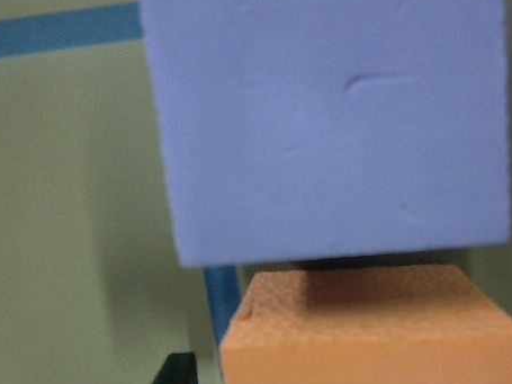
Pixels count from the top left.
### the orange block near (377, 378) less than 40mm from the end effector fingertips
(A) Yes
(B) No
B

